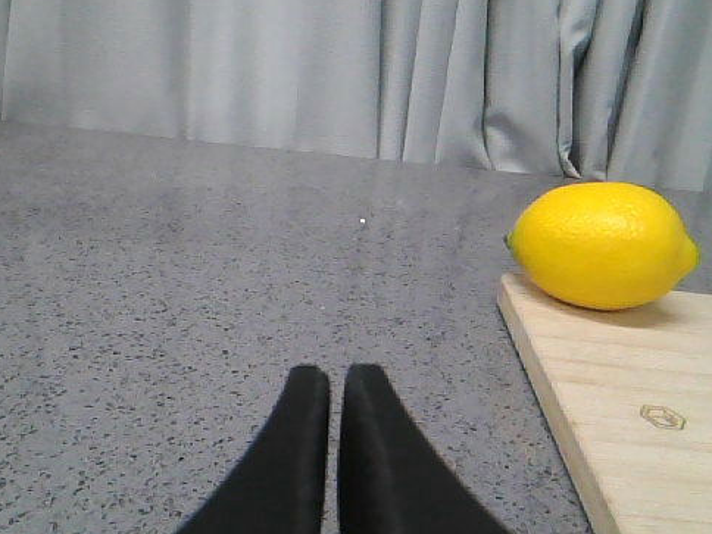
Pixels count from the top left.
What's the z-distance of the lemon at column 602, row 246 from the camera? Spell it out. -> Thirty-six centimetres
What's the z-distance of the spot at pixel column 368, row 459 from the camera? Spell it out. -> Nine centimetres
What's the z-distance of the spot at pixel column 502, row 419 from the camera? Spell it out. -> Thirty-two centimetres
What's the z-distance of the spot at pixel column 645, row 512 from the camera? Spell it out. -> Twenty-five centimetres
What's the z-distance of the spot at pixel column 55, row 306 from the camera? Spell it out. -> Thirty-seven centimetres
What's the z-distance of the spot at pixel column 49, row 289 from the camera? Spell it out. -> Thirty-nine centimetres
